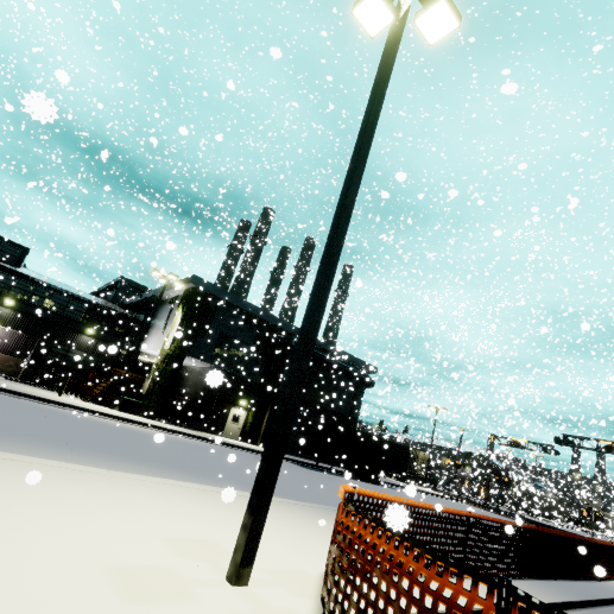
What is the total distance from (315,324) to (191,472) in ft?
30.1

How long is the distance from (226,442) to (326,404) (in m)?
14.1

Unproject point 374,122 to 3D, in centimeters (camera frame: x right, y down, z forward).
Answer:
(105, -281, 581)

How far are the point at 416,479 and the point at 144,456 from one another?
4381 centimetres

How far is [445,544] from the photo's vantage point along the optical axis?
6.62 metres

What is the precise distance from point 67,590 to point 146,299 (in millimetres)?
37426

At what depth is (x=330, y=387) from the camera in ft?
124

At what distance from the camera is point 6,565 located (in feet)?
9.96

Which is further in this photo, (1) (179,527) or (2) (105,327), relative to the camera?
(2) (105,327)

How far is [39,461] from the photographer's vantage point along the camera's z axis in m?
6.48

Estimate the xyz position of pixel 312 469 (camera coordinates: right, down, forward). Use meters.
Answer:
(0.47, 11.73, 27.22)

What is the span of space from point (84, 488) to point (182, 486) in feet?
7.99

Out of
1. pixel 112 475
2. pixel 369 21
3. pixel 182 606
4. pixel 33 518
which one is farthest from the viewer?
pixel 369 21

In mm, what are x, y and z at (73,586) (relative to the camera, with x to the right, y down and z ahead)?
(-1832, 2195, 3012)

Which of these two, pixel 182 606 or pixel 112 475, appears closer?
pixel 182 606

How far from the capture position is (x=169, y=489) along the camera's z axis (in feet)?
23.6

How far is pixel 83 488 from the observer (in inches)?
224

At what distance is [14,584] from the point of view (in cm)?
280

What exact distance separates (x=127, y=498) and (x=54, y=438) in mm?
6421

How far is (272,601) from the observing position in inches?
145

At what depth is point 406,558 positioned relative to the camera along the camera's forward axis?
9.15 feet

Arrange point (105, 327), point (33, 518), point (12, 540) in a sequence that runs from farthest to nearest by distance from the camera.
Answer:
point (105, 327), point (33, 518), point (12, 540)

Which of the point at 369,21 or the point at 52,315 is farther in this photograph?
the point at 52,315
